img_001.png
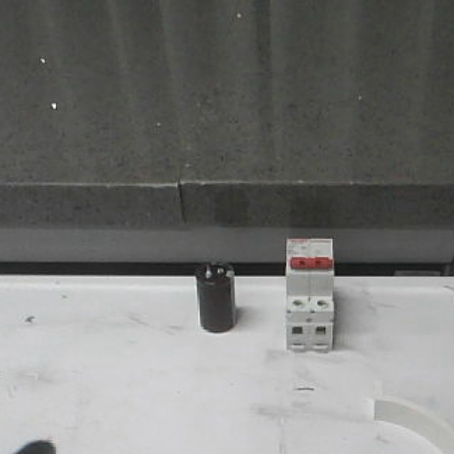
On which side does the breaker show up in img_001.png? right
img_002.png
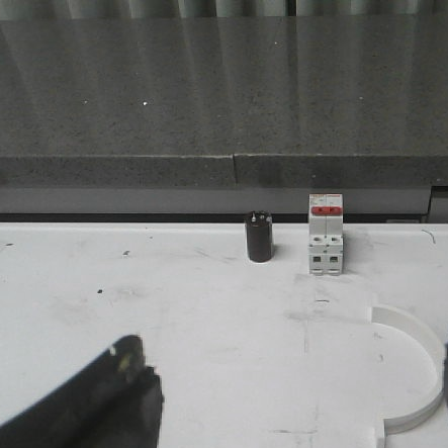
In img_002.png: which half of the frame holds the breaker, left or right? right
